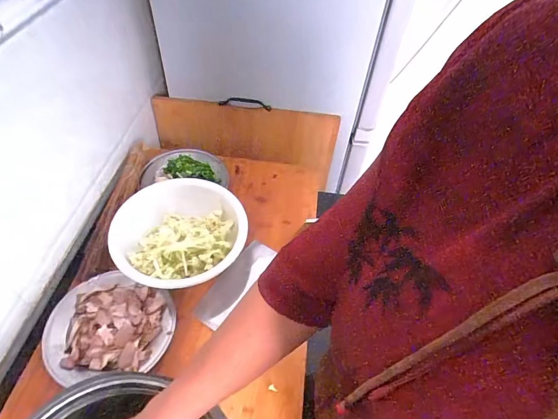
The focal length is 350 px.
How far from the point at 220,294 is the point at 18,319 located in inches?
13.33

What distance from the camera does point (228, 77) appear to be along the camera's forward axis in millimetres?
1054

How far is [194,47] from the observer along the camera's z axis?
3.069 ft

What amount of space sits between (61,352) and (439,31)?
1.405 meters

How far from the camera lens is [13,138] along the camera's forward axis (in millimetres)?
572

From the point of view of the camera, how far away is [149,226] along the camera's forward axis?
736 millimetres

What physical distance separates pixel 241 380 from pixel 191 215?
0.446 metres

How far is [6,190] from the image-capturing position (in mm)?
583

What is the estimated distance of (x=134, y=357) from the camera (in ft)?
1.793

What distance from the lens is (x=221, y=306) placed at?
685 millimetres

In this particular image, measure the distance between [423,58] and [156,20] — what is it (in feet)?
3.007

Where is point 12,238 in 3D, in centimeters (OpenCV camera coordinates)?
(-46.9, 5.1, 59.8)

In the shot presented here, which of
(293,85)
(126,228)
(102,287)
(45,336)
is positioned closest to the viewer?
(45,336)

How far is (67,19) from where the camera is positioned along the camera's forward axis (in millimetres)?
668

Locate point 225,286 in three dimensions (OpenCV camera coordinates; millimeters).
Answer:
(-107, 153, 684)

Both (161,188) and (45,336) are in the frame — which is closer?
(45,336)

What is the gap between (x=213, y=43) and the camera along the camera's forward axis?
86.9cm

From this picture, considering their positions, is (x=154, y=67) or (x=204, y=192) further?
(x=154, y=67)

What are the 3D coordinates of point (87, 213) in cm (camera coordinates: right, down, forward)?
(-41.2, 0.8, 73.6)

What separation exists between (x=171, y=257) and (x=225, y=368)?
32.4cm

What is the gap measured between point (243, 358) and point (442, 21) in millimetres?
1337

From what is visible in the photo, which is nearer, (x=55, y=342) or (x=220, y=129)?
(x=55, y=342)

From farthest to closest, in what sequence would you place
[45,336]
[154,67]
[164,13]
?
[154,67] → [164,13] → [45,336]
